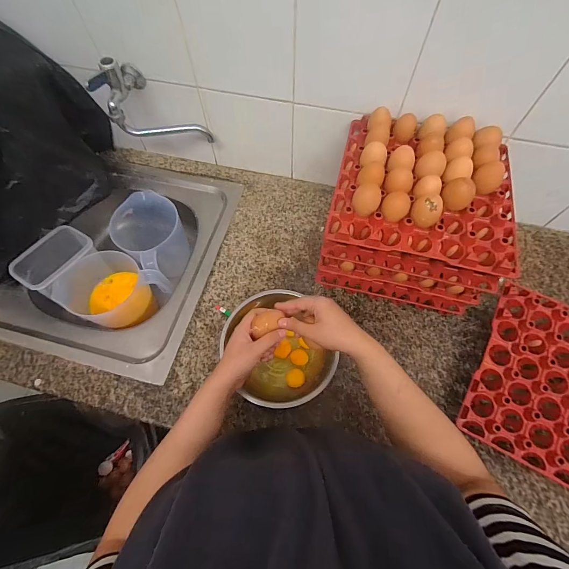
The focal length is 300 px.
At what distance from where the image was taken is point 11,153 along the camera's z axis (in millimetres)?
573

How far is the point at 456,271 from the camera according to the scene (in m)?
0.507

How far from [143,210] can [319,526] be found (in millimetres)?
735

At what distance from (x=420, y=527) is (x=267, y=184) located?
28.13 inches

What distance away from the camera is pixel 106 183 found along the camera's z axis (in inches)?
26.61

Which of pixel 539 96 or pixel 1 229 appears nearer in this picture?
pixel 539 96

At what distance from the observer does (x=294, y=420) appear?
534 millimetres

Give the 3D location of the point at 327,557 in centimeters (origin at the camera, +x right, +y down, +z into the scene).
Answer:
(2.8, 17.8, 19.8)

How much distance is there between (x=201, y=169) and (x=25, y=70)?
366 millimetres

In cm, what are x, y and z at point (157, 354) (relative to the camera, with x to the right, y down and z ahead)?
(-24.6, 13.7, 59.0)

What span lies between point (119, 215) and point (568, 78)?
86.8cm

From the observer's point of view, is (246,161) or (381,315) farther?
(246,161)

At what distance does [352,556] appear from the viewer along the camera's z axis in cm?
19.5

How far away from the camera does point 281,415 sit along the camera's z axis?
1.772 feet

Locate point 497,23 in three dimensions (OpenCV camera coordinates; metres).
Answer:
(0.303, -0.371, 0.431)

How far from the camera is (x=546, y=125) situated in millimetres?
516

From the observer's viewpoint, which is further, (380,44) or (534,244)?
(534,244)

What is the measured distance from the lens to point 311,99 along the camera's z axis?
593mm

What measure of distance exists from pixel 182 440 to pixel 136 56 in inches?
27.96

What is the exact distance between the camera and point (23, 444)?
71.6 centimetres

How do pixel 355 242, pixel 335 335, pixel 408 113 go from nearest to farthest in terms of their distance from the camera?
pixel 335 335 → pixel 355 242 → pixel 408 113

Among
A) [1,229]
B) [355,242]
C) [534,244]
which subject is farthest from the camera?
[534,244]

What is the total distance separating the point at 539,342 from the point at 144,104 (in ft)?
3.027
